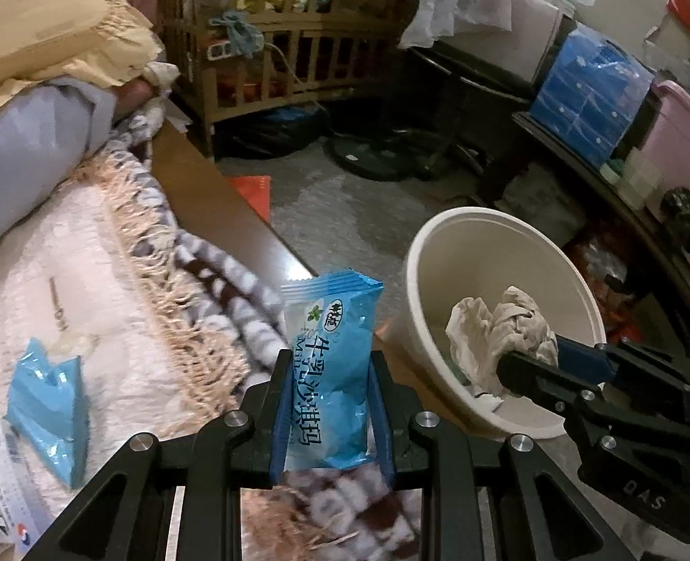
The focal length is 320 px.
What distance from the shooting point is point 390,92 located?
1018 millimetres

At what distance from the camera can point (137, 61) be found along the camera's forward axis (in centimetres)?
23.5

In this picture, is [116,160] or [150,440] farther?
[116,160]

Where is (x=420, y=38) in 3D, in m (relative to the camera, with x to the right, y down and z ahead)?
(0.228, -0.698, 0.697)

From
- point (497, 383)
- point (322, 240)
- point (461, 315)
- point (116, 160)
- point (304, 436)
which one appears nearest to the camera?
point (304, 436)

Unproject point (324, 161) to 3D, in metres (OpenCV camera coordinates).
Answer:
(-0.074, -0.446, 1.127)

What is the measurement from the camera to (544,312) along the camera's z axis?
1.227ft

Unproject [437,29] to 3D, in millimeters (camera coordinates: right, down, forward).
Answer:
(279, -731, 678)

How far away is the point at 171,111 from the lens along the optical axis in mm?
872

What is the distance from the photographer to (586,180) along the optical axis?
2.095 ft

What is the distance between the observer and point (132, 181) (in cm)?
25.7

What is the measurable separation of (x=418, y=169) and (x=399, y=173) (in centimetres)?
9.3

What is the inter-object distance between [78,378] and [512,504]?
0.732 feet

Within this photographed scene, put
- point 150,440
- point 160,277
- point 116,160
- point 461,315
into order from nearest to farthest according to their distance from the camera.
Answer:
point 150,440
point 461,315
point 160,277
point 116,160

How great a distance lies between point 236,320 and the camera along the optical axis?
0.204 m

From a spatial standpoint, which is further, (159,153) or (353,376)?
(159,153)

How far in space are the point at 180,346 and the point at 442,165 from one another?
1.264m

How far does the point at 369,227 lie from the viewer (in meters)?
0.963

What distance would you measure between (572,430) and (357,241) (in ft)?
2.783

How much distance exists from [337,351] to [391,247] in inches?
33.27

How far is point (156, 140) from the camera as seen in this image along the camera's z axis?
1.108 feet

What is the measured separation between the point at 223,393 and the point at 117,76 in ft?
1.147

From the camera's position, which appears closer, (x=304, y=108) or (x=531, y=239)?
(x=531, y=239)
